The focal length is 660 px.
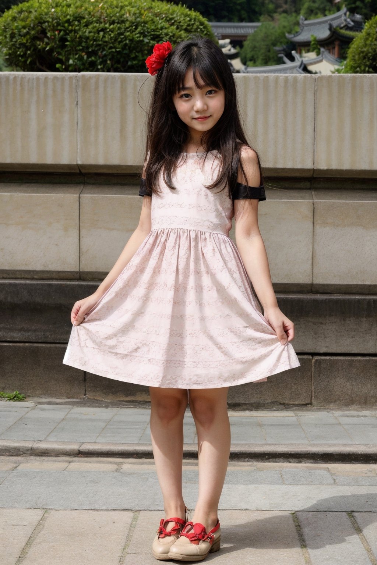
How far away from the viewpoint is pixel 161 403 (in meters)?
2.66

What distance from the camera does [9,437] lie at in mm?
4223

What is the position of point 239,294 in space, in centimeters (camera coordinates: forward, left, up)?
(254, -20, -5)

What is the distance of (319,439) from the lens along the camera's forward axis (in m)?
4.27

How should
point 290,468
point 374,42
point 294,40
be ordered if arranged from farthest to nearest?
point 294,40 > point 374,42 > point 290,468

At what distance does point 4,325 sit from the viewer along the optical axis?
533 centimetres

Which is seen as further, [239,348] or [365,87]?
[365,87]

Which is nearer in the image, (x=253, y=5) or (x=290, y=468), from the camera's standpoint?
(x=290, y=468)

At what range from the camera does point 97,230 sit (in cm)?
538

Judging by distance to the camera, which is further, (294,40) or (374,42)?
(294,40)

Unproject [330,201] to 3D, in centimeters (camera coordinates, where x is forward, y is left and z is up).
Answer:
(527, -114, 65)

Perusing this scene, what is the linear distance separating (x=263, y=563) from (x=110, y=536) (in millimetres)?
677

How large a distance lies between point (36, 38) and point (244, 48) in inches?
2159

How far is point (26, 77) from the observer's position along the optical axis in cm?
532

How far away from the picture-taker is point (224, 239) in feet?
8.70

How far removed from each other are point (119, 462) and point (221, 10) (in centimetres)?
6451

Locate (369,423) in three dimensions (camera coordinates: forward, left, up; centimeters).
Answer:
(470, -130, -101)

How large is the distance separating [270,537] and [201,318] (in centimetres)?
102

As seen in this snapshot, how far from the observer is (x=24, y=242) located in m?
5.46

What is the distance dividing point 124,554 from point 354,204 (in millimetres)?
3536

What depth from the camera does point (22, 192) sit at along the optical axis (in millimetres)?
5484

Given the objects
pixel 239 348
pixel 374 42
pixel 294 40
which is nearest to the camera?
pixel 239 348

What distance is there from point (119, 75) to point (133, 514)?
3520mm
